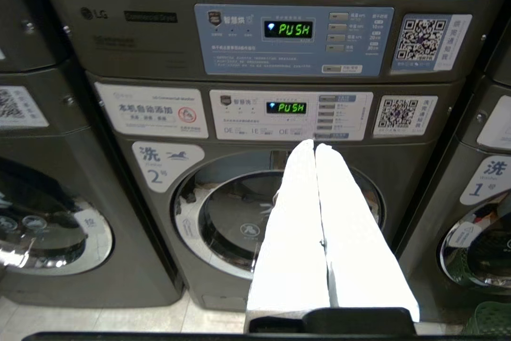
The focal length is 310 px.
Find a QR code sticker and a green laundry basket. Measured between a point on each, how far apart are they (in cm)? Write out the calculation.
QR code sticker: at (423, 31), depth ≈ 46.5 cm
Green laundry basket: at (499, 318), depth ≈ 96.4 cm
Difference in the image plane ≈ 81.7 cm
Depth difference = 96.4 - 46.5 = 49.9 cm
Straight-line distance = √(difference in the image plane² + depth difference²) = √(81.7² + 49.9²) = 95.7 cm
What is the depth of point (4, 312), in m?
1.200
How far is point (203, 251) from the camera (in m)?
0.884
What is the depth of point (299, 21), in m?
0.448
